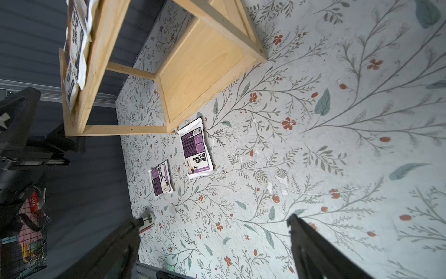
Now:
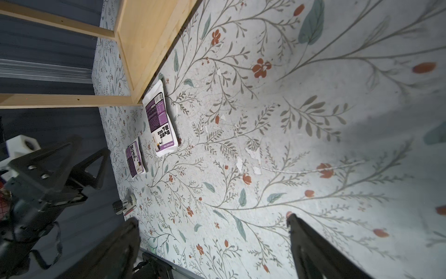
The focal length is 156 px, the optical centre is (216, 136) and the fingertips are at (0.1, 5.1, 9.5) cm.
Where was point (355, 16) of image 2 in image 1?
[348, 106]
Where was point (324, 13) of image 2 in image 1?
[330, 100]
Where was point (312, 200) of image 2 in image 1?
[327, 214]
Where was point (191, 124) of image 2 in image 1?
[226, 154]
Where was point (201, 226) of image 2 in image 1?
[231, 239]
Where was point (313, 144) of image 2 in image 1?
[325, 175]
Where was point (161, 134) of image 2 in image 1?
[197, 160]
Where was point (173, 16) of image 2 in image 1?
[218, 83]
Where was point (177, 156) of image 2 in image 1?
[210, 178]
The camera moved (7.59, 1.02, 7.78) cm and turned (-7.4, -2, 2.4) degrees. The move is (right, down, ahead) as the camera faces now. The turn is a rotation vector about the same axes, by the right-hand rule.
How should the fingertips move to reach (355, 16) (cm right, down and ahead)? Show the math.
Same point in image 1: (348, 106)
Lens distortion: small, but non-square pixels can throw off triangulation
Estimated depth ~ 11.0 cm
Right of the camera ~ 9.9 cm
Down from the camera ~ -7.9 cm
From the fingertips = (right, down, depth) - fingertips = (9.9, -7.9, 11.0) - (0.1, 5.1, 9.5) = (9.8, -13.0, 1.5) cm
Between the fingers? no
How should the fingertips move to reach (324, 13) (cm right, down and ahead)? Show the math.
Same point in image 1: (330, 100)
Lens distortion: small
With the camera's turn undone = (330, 100) rotated by (7.4, 2, -2.4) degrees = (342, 71)
Disparity in y = 71 - 13 = 58 px
Pixels from centre = 71 - 136 = -65 px
Depth = (focal length * move down - pixels from centre * move ahead) / disparity = (156 * 1.02 - (-65) * 7.78) / 58 = (159.12 - (-505.7)) / 58 = 664.82 / 58 = 11.5 cm
Right of the camera ~ 8.0 cm
Down from the camera ~ -8.5 cm
From the fingertips = (right, down, depth) - fingertips = (8.0, -8.5, 11.5) - (0.1, 5.1, 9.5) = (7.9, -13.6, 2.0) cm
Between the fingers? no
